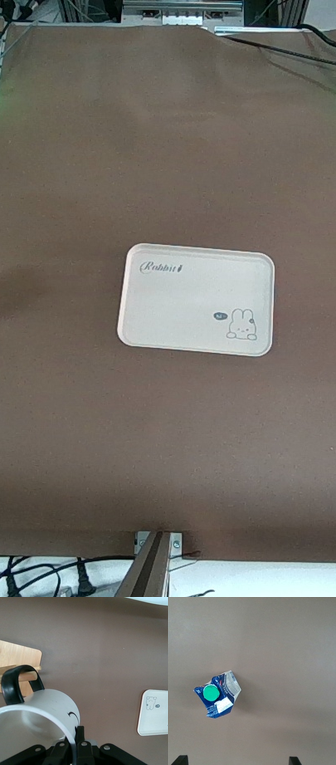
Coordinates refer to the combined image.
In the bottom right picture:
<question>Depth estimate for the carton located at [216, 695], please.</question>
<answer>13.3 inches</answer>
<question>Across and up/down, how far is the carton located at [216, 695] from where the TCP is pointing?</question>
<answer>2.3 inches left, 1.7 inches up</answer>
